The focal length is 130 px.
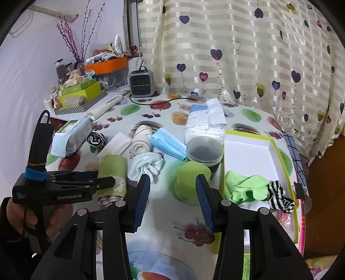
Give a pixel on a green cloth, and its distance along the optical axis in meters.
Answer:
[244,187], 0.181 meters

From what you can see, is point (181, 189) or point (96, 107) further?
point (96, 107)

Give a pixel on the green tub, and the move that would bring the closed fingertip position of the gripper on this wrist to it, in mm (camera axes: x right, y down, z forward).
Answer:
[189, 179], offset (25, 13, 56)

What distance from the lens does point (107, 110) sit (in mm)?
513

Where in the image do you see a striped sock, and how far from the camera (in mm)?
[279,197], 146 mm

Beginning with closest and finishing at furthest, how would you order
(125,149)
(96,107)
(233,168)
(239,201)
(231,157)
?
(239,201) < (233,168) < (231,157) < (125,149) < (96,107)

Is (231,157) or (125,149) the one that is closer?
(231,157)

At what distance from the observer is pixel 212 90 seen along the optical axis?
2.096 feet

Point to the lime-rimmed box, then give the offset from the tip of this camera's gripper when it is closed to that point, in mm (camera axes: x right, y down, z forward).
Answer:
(248, 150), offset (194, -20, 169)

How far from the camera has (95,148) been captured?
333mm

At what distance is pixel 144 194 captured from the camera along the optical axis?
0.313 ft

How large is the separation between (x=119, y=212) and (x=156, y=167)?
0.616ft

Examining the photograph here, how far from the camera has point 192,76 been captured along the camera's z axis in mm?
608

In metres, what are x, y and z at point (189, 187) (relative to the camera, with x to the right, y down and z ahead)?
(0.024, 0.059, 0.177)

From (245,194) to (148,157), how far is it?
0.179 meters

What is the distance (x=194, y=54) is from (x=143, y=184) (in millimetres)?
666

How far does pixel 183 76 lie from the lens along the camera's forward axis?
2.033 feet

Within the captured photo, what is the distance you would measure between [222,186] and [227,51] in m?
0.611

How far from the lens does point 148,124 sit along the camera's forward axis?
409 millimetres

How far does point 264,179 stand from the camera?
216 millimetres

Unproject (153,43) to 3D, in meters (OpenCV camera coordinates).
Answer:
(-0.091, -0.503, 0.520)
